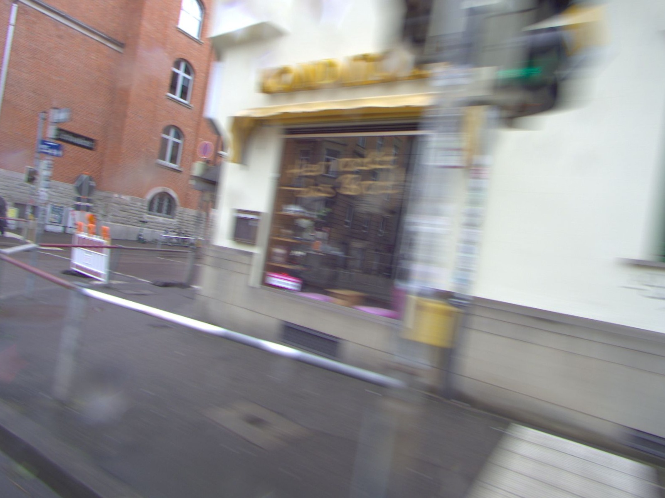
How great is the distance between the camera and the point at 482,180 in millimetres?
4115

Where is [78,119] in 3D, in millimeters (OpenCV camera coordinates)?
(-14600, -7171, 24332)

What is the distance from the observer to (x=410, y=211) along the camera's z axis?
4.89m

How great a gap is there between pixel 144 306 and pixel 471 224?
5.85 metres

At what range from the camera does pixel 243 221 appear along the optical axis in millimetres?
6212

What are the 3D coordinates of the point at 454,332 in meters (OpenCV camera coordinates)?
(1.22, 0.80, 4.03)

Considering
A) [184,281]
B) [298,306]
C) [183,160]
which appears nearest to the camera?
[298,306]

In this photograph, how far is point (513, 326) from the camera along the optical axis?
12.4 ft

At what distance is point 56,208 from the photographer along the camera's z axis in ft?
76.7

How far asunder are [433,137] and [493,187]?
253 centimetres

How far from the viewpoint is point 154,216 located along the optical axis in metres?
26.9

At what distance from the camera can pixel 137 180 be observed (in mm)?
25640

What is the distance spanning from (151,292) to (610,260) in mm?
8419

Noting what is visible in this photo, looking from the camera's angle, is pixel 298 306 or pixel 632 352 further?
pixel 298 306

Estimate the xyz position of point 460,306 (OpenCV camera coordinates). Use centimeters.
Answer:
(128, 55, 403)

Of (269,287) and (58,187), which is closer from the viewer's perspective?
(269,287)

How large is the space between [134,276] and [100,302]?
539cm

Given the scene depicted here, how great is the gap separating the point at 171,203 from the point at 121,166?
410 centimetres

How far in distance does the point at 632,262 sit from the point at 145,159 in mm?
27126

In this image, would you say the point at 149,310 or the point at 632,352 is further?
the point at 149,310

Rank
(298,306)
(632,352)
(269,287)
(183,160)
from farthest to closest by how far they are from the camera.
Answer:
(183,160), (269,287), (298,306), (632,352)

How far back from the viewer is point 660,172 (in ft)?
11.1

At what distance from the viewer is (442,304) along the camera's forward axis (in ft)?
6.03
